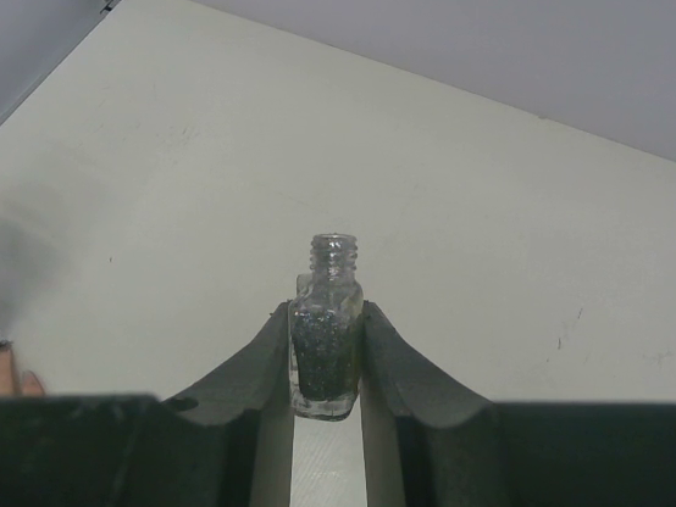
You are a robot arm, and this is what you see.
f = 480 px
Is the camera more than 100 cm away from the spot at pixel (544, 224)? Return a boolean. False
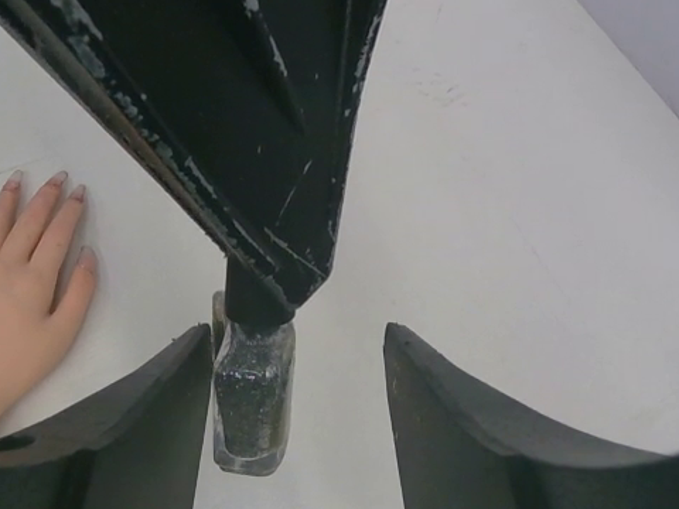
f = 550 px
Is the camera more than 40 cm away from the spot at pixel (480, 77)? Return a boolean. True
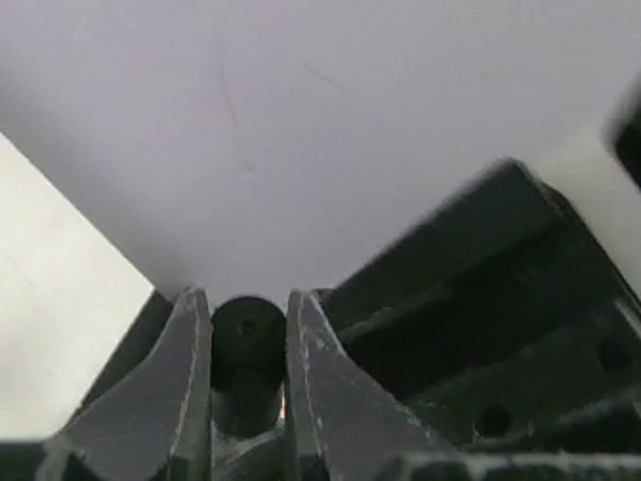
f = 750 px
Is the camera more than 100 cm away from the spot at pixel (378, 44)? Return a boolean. False
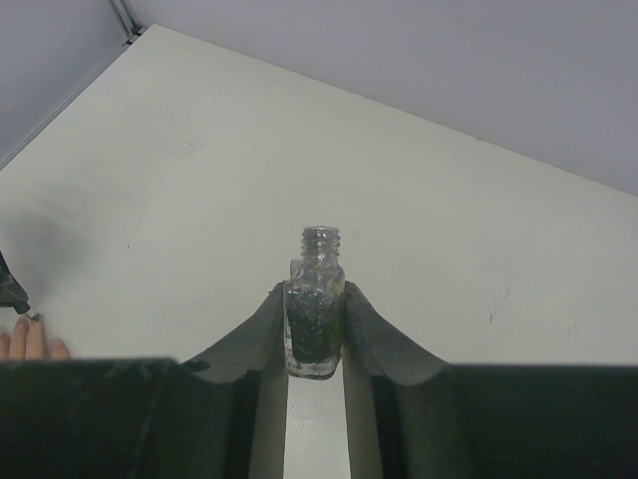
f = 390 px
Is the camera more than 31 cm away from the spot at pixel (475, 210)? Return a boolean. True
